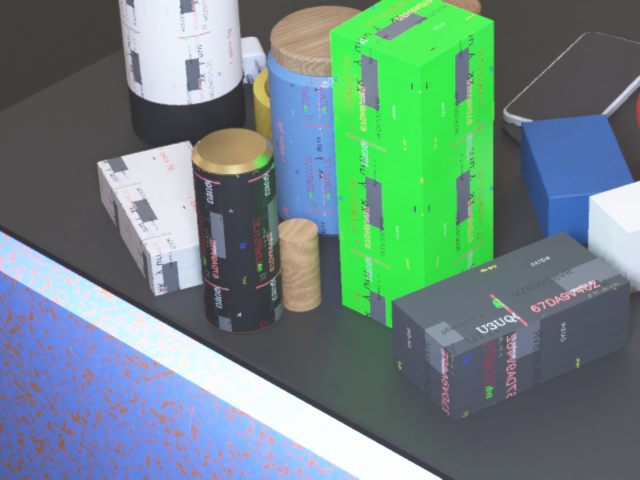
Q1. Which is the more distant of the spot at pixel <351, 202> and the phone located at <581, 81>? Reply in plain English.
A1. That's the phone located at <581, 81>.

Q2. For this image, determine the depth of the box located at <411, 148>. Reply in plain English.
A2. Around 142 centimeters.

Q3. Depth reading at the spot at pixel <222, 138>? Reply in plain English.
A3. About 147 centimeters from the camera.

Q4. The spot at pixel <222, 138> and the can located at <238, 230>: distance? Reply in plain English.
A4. Close to 6 centimeters.

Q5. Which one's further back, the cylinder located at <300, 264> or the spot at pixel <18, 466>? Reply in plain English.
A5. I'd go with the cylinder located at <300, 264>.

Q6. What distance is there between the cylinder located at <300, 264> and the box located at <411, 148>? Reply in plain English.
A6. The distance is about 14 centimeters.

